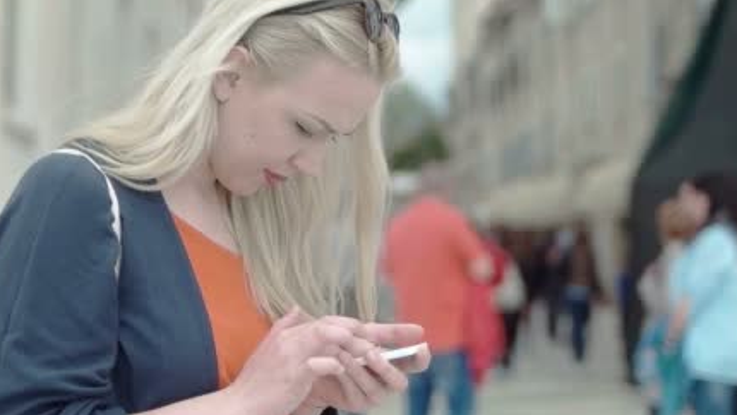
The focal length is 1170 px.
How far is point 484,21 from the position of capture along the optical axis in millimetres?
42898

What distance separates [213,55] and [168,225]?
201mm

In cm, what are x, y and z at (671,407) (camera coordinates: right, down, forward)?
(150, 99, 586)

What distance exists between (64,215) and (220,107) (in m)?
0.27

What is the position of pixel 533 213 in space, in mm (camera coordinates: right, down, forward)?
(4506, 165, 32091)

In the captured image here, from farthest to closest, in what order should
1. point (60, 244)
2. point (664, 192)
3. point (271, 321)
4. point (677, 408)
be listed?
point (664, 192) > point (677, 408) > point (271, 321) > point (60, 244)

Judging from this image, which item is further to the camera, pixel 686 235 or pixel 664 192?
pixel 664 192

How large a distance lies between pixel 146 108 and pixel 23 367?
0.38 metres

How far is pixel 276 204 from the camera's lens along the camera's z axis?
156cm

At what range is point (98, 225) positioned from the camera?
1.20m

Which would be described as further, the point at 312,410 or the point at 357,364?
the point at 312,410

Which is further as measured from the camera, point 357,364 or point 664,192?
point 664,192

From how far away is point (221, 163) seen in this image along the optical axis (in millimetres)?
1420

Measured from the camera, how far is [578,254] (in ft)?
46.0

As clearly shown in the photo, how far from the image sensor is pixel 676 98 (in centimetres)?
960

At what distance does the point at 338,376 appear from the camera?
1312 mm

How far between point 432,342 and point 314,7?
14.7ft

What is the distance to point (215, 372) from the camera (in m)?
1.29

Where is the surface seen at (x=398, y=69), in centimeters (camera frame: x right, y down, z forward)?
(4, -17, 148)

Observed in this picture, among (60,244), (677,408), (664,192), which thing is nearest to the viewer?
(60,244)

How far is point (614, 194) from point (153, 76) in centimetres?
2209

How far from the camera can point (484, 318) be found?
5881 millimetres

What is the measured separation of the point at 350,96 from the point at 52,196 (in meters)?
0.38
